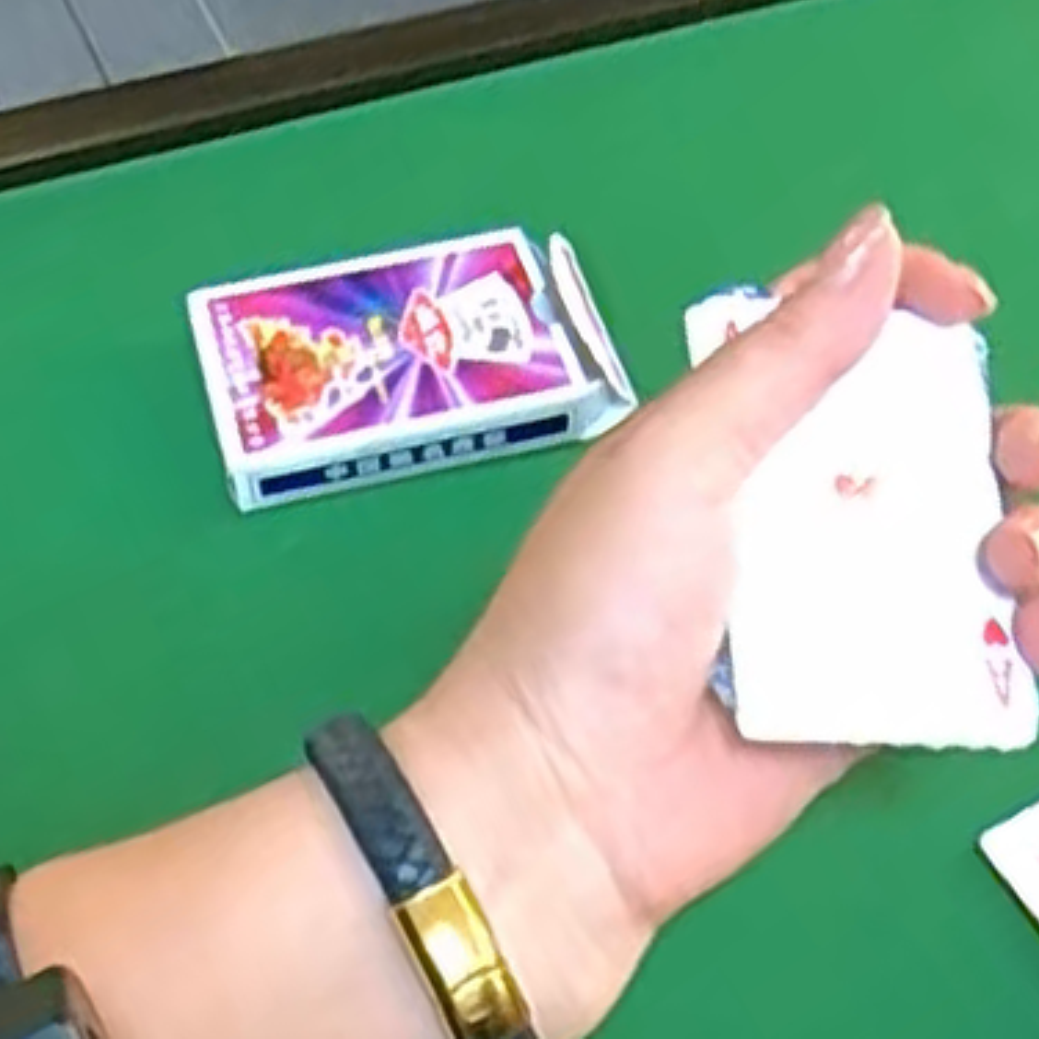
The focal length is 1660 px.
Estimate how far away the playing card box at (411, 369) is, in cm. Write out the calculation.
Edges: (209, 412), (607, 326)
Real size ≈ 10.4 cm
Size in the image = √((607 - 209)² + (412 - 326)²) = 407 px
Depth = focal length · real size / size in the image = 1660 · 10.4 / 407 = 42.4 cm
